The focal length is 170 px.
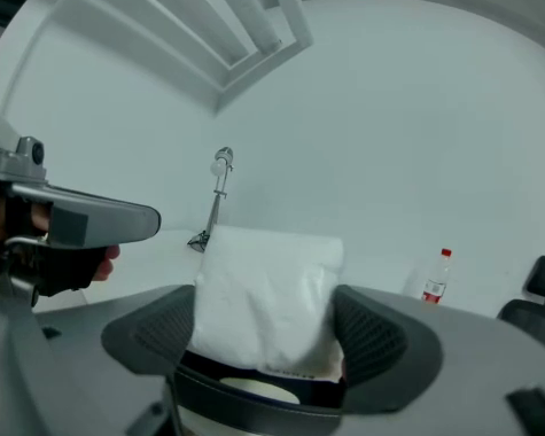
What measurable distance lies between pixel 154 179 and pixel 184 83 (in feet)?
1.706

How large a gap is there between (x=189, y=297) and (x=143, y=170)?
797 millimetres

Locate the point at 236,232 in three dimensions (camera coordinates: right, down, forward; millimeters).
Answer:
(-22, 9, 105)

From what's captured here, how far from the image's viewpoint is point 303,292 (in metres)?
0.083

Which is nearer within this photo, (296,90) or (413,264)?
(413,264)

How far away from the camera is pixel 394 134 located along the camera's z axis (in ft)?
1.818

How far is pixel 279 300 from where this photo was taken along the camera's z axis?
0.083 m

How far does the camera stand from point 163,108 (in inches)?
24.32

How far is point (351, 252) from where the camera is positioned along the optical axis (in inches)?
25.01

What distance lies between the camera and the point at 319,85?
65.6cm

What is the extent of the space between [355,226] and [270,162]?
17.78 inches

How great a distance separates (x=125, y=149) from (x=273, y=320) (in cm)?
81.4

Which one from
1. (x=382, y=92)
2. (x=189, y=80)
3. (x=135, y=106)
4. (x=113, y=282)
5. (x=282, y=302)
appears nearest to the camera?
(x=282, y=302)

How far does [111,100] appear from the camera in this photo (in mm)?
410

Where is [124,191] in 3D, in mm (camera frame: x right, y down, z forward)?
(-618, -101, 574)

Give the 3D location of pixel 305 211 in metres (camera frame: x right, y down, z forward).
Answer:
(0.136, -0.025, 0.701)

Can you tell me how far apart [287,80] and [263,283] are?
0.958 meters

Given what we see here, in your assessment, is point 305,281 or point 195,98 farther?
point 195,98

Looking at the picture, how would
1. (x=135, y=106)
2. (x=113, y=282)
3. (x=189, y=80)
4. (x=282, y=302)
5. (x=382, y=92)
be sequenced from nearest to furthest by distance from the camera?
(x=282, y=302), (x=113, y=282), (x=135, y=106), (x=382, y=92), (x=189, y=80)

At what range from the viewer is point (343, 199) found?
643 millimetres

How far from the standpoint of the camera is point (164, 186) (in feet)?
2.452

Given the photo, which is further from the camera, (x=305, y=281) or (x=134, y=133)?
(x=134, y=133)

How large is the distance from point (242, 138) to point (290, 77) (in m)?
0.404
